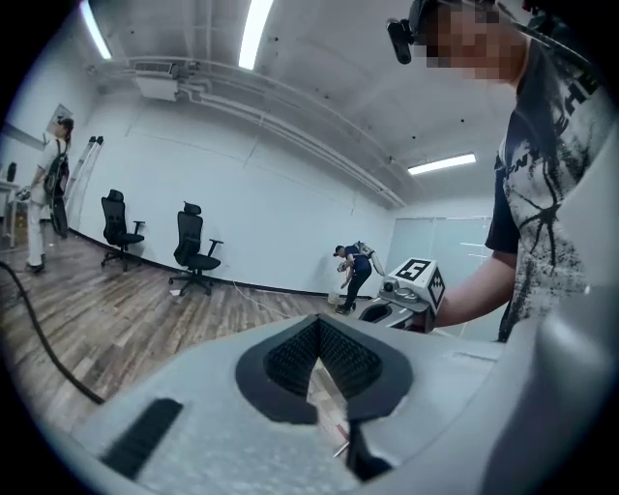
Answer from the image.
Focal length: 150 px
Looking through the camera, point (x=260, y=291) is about 2.52 metres away.
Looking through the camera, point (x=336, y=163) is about 2.70 metres away.
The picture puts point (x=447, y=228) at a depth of 2.54 metres.
